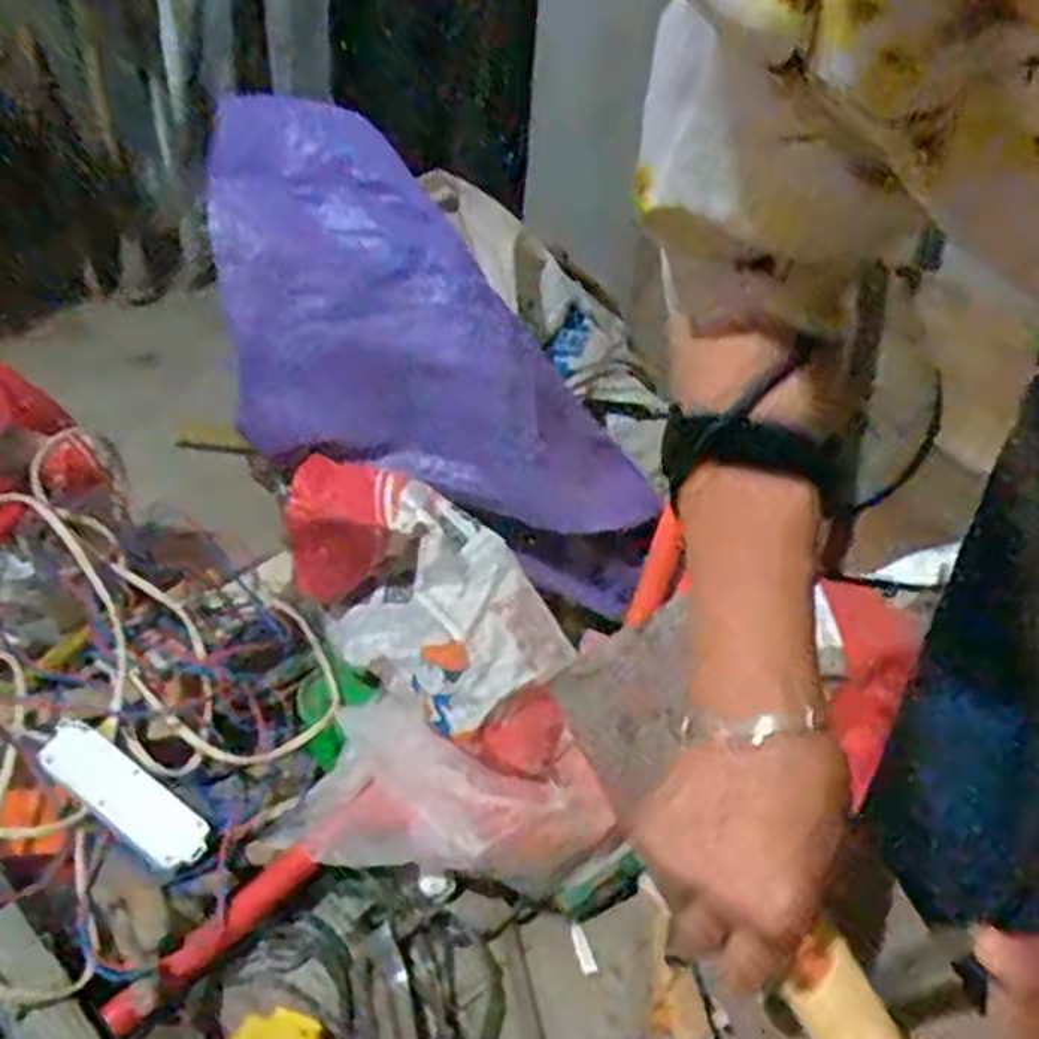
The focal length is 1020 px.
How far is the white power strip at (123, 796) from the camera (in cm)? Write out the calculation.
Edges: (53, 734), (200, 859)
True size ≈ 17.6 cm
Size in the image = sqrt((200 - 53)^2 + (859 - 734)^2) = 193 px
Distance = focal length * true size / size in the image = 1020 * 17.6 / 193 = 93.0 cm
